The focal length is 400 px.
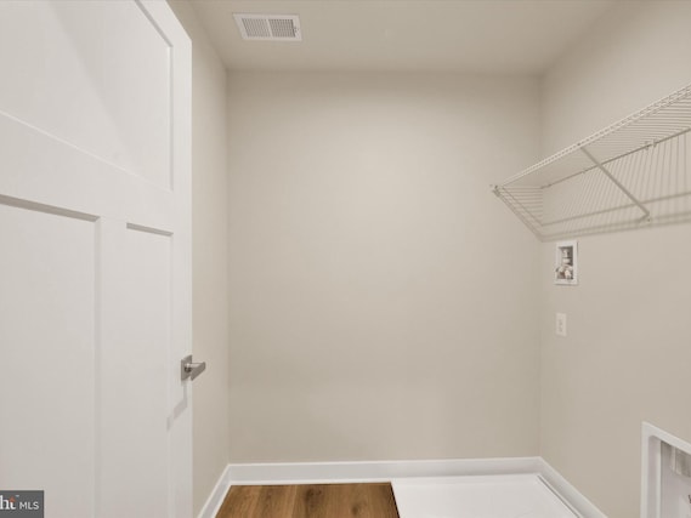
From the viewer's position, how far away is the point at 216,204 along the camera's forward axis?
2.09 metres

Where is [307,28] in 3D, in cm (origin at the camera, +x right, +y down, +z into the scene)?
(-18, -111, 191)

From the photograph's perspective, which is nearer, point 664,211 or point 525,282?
point 664,211

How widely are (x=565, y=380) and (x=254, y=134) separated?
2.20m

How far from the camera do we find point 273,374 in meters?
2.30

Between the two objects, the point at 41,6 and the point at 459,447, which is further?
the point at 459,447

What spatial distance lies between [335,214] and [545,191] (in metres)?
1.24

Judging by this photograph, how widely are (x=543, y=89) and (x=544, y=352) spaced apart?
1554 mm

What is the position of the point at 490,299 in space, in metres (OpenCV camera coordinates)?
(0.86, 0.24, 2.35)

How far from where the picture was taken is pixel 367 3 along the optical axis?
1.73 meters

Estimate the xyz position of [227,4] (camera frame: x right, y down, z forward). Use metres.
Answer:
(-0.51, -1.11, 1.73)

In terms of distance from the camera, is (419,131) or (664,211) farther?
(419,131)

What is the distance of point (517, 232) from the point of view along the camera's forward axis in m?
2.36

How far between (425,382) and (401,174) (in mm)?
1237

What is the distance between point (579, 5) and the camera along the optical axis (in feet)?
5.74

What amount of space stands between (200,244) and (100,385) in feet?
3.73

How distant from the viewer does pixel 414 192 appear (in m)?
2.33

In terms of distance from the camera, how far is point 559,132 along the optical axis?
216 centimetres

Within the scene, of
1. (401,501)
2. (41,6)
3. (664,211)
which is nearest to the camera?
(41,6)

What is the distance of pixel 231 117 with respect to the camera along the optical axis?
7.54ft

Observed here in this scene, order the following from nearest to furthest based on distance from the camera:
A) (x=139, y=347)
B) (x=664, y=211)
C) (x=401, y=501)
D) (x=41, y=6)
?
(x=41, y=6) → (x=139, y=347) → (x=664, y=211) → (x=401, y=501)

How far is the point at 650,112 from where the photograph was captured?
118 cm

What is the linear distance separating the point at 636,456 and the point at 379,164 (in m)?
1.83
